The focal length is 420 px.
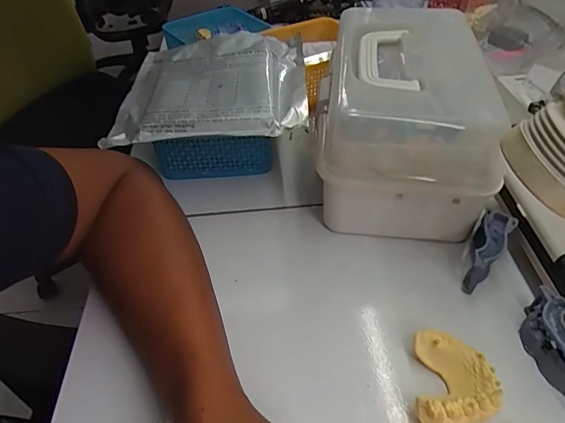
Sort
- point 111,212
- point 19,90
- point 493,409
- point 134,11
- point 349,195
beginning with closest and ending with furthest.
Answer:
point 493,409 < point 111,212 < point 349,195 < point 19,90 < point 134,11

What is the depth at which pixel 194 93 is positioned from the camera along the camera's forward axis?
1.415ft

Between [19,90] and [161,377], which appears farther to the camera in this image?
[19,90]

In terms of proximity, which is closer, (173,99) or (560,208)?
(560,208)

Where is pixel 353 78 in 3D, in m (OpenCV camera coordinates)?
(0.063, -0.118, 0.371)

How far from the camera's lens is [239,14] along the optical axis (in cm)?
60.5

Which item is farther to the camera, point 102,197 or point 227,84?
point 227,84

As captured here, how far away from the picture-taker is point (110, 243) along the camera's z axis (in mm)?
325

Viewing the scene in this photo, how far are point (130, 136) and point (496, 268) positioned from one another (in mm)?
355

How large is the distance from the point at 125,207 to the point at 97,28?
1.37 meters

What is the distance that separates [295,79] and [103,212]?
0.807ft

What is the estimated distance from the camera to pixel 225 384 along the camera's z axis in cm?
25.4

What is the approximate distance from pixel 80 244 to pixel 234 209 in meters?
0.15

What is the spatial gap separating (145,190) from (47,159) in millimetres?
72

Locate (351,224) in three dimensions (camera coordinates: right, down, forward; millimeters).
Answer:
(65, 12, 396)

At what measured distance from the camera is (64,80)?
3.500 ft

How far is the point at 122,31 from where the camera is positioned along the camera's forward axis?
1443 mm

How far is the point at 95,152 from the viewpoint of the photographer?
1.148 feet

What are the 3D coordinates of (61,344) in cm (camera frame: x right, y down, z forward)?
(-23.5, 14.2, 44.5)

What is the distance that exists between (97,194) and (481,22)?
0.57 meters

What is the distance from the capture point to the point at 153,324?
0.30 m

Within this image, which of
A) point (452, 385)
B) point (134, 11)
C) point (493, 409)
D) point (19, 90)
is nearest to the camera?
point (493, 409)

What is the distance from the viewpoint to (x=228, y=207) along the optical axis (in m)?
0.43
